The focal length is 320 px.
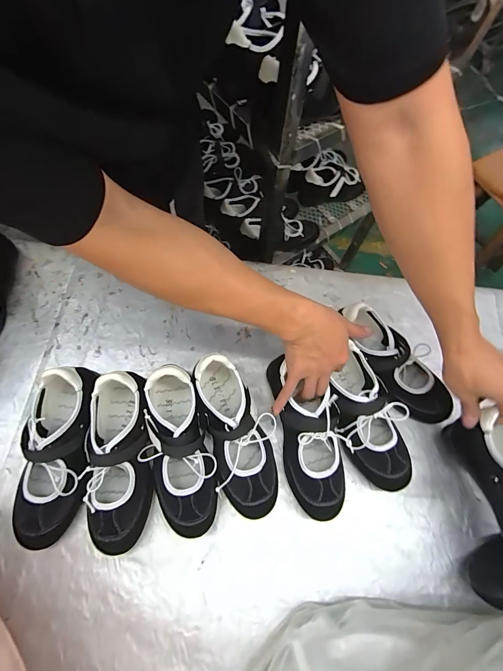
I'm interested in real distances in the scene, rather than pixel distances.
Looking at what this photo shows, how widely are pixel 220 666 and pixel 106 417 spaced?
0.352 meters

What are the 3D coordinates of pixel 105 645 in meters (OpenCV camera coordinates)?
(-0.186, 0.396, 0.412)

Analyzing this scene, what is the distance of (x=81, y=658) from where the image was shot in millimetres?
407

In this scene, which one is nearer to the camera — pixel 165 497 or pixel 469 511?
pixel 165 497

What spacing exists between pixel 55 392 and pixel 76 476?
0.135 metres

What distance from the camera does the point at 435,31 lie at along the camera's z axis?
0.780 feet

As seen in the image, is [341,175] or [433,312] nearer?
[433,312]

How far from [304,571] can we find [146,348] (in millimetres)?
414

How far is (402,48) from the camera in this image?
0.793 feet

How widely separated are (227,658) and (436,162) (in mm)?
607

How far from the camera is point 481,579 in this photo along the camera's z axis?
414 millimetres

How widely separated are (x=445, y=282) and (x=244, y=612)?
0.484m

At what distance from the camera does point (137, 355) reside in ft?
1.824

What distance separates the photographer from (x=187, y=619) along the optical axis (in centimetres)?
42.2

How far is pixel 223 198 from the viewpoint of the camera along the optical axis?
2.857ft

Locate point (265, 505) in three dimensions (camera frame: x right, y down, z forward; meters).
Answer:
(0.019, 0.233, 0.444)

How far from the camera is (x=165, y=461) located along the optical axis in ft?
1.439

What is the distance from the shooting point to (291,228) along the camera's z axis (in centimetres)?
84.7

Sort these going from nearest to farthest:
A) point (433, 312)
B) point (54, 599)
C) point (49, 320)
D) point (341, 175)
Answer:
point (433, 312) < point (54, 599) < point (49, 320) < point (341, 175)

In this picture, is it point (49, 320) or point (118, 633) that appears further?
point (49, 320)

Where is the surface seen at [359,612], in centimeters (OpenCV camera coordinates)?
(13.2, 33.9, 39.5)

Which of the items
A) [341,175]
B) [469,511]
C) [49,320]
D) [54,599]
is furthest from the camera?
[341,175]

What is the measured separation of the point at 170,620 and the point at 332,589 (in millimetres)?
220
